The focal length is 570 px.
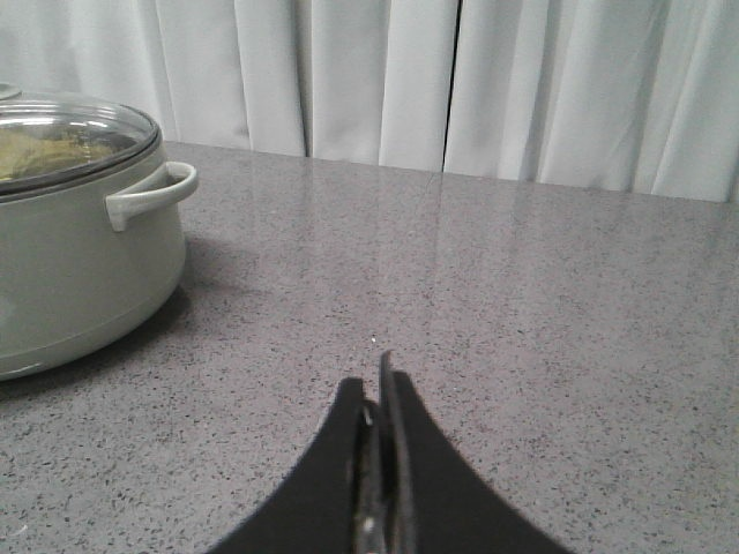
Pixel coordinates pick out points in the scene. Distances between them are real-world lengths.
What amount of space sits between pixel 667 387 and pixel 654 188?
0.412m

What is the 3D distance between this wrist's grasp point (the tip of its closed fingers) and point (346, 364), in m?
0.299

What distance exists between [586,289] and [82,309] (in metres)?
0.410

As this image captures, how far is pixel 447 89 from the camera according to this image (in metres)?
0.743

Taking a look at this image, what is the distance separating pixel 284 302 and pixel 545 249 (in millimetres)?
278

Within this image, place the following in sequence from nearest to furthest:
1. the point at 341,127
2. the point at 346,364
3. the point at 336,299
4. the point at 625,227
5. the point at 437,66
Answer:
the point at 346,364 < the point at 336,299 < the point at 625,227 < the point at 437,66 < the point at 341,127

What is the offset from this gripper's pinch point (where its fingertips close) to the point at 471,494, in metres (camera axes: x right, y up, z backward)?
(0.010, 0.003, 0.044)

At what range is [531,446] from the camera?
0.349 meters

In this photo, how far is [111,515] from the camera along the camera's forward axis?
0.979ft

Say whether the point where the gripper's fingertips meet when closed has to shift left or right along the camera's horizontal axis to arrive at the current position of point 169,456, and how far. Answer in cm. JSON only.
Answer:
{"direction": "left", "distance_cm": 11.8}

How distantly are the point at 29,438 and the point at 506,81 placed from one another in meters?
0.633

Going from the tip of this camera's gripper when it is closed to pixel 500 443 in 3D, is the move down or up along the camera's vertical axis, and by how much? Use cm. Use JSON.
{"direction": "down", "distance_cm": 7.8}

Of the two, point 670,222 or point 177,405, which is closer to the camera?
point 177,405

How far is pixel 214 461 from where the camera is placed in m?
0.332

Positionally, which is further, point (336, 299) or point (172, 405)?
point (336, 299)

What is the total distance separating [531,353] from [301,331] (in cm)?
17.6

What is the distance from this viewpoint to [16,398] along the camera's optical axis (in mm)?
372

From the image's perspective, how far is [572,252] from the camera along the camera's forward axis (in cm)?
58.3

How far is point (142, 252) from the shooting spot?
0.399 meters

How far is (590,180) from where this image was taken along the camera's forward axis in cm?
74.6

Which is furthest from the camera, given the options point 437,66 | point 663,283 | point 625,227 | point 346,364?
point 437,66

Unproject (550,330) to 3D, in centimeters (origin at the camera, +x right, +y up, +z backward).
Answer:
(14.8, -5.4, -45.8)

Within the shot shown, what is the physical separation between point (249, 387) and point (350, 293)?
14.1 centimetres

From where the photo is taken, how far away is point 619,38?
0.665 meters

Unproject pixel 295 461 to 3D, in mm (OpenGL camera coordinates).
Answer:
(-41, -115, -333)

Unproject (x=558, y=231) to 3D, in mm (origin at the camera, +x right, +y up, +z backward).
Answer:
(211, 36, -627)
